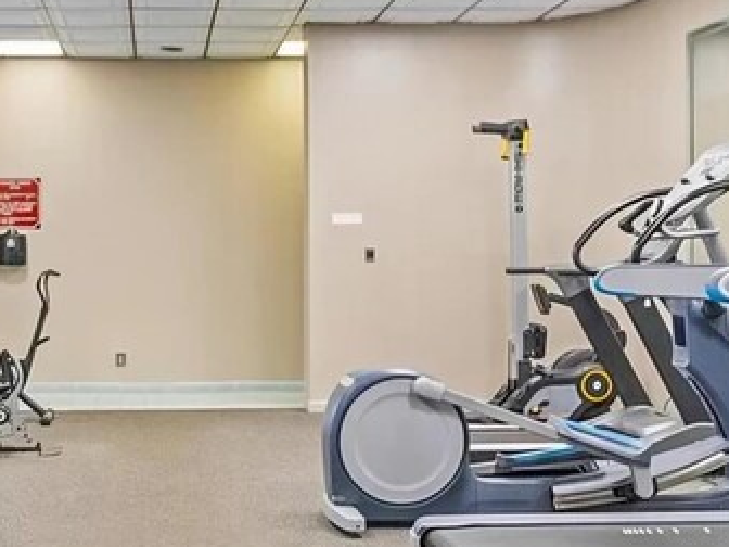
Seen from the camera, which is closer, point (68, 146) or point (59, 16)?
point (59, 16)

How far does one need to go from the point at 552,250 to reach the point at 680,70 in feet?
5.29

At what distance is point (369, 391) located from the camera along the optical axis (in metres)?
4.09

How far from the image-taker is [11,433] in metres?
6.09

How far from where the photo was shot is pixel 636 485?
398cm

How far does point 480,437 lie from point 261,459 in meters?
1.27

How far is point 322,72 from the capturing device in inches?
296

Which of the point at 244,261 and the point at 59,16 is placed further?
the point at 244,261

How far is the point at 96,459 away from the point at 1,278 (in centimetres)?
302

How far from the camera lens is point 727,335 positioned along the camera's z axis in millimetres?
3890

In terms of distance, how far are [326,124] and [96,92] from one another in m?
2.21

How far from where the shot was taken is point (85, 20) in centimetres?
704

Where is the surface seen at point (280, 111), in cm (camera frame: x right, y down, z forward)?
(-74, -142, 864)

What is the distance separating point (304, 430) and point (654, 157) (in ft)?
10.1

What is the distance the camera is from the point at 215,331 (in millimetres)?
8472

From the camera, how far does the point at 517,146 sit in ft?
22.0

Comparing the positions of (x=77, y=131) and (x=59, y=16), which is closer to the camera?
(x=59, y=16)

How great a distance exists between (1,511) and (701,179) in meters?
3.33

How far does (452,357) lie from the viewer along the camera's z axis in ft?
25.1

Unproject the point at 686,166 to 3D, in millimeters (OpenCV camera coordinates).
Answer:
(2076, -699, 6741)

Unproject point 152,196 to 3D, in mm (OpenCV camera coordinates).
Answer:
(-1833, -670, 8404)
